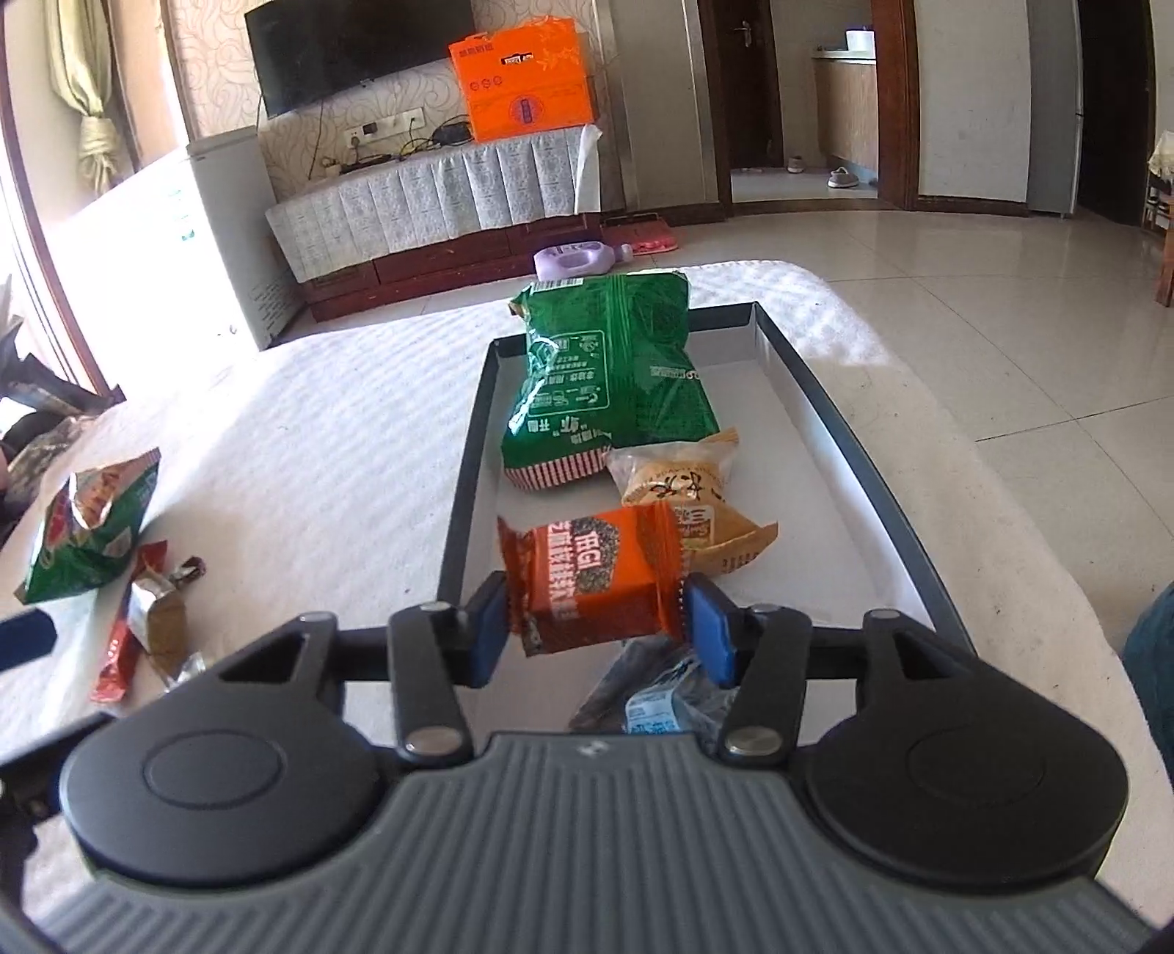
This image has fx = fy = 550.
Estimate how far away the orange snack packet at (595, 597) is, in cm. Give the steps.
Actual span ≈ 3.2 cm
Edges: (587, 517), (601, 642)
Span in pixels = √((601 − 587)² + (642 − 517)²) = 126 px
Distance from the camera = focal length × actual span / span in pixels = 550 × 3.2 / 126 = 14.0 cm
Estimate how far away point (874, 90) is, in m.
2.138
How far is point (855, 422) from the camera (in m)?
0.276
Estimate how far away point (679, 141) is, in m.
1.906
